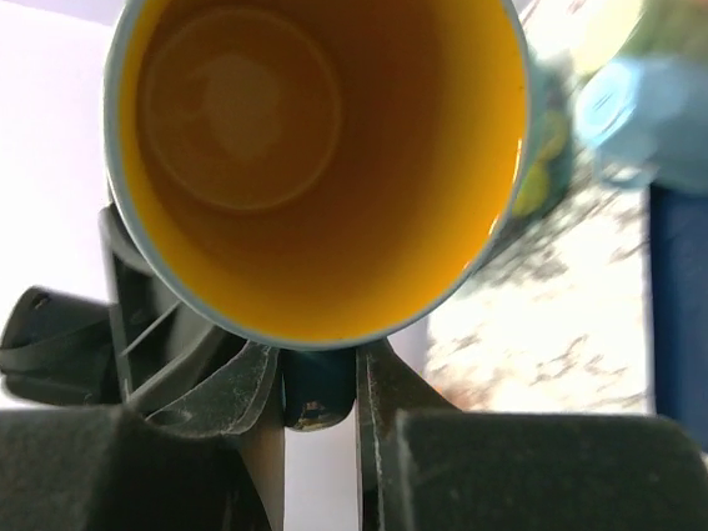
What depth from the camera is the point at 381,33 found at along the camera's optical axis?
12.4 cm

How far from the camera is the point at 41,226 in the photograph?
0.712m

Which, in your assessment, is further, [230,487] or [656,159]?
[656,159]

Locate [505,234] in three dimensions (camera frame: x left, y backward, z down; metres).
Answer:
(-0.204, -0.666, -0.042)

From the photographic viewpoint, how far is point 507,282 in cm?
63.9

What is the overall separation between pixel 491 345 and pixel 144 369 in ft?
1.702

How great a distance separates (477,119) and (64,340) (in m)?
0.266

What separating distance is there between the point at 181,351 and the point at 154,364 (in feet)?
0.093

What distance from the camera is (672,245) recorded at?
15.64 inches

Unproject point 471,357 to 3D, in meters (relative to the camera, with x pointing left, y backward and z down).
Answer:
(-0.167, -0.701, 0.131)

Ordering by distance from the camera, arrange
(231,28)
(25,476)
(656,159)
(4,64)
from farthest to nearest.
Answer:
(4,64)
(656,159)
(231,28)
(25,476)

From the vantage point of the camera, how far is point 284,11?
0.421 feet

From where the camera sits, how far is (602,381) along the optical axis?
450 mm

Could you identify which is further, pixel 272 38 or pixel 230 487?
pixel 272 38

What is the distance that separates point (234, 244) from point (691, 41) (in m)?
0.393

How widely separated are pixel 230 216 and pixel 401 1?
0.074 metres

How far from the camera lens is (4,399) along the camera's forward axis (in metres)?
0.668

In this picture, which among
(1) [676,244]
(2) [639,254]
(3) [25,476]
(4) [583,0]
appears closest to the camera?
(3) [25,476]

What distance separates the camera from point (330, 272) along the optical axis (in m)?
0.124

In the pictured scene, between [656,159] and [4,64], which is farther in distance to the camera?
[4,64]

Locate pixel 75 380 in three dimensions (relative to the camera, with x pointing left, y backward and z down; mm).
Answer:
(164, -283, 68)

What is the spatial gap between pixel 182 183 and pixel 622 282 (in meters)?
0.425

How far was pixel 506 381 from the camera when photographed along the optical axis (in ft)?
1.984
